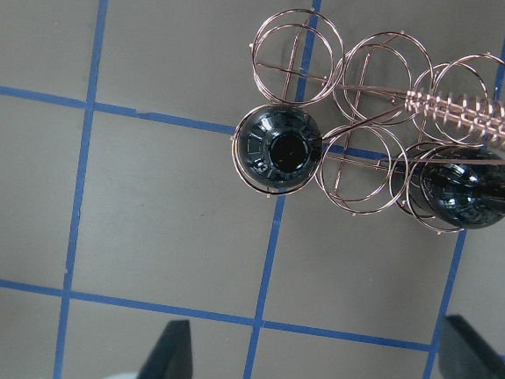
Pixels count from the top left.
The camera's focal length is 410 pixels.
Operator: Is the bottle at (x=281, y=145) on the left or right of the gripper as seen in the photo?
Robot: left
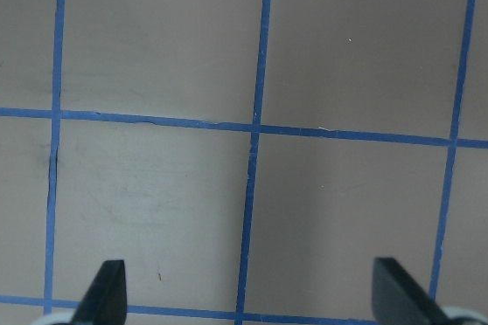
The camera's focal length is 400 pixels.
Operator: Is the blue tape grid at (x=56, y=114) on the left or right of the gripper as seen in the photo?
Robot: left
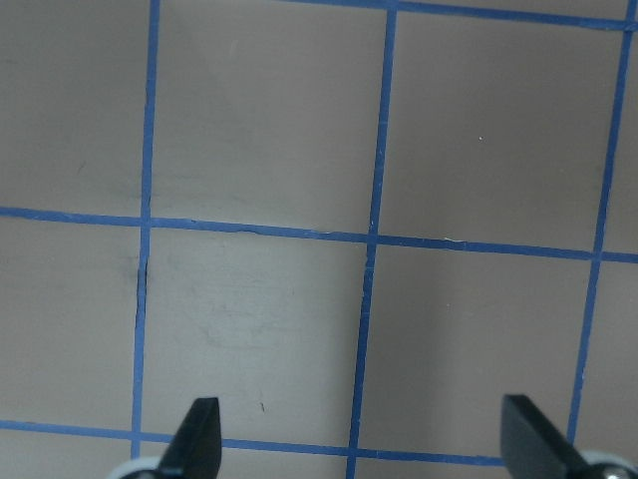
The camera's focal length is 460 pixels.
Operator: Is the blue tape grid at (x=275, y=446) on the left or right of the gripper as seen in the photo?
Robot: left
